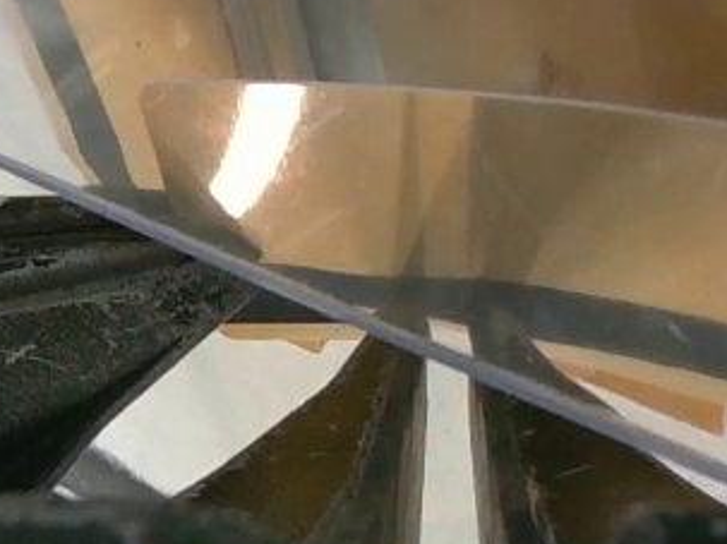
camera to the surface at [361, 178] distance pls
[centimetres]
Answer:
About 12.4 cm
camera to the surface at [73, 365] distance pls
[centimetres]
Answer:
About 13.3 cm
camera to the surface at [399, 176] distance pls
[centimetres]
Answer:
About 12.3 cm
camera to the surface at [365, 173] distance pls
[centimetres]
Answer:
About 12.3 cm
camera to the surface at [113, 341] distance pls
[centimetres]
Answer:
About 13.4 cm
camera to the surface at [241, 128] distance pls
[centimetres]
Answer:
About 12.7 cm
